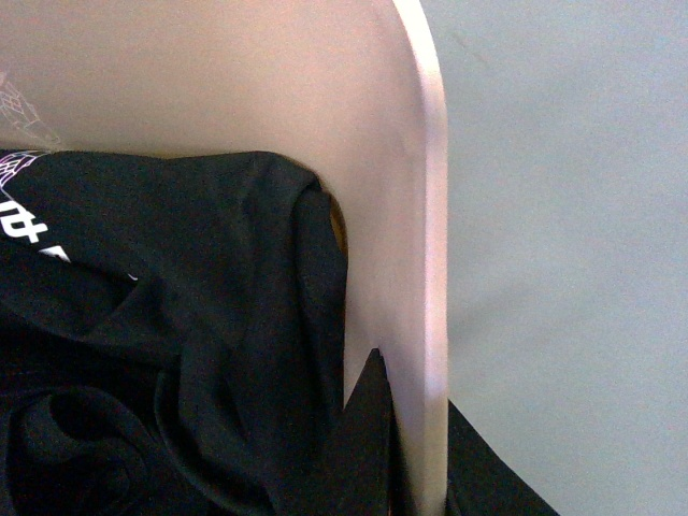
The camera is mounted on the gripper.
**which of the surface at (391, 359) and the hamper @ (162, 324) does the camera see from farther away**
The hamper @ (162, 324)

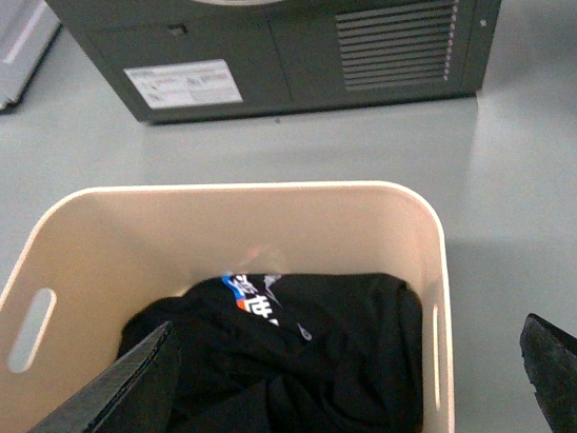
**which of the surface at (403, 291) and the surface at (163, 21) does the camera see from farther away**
The surface at (163, 21)

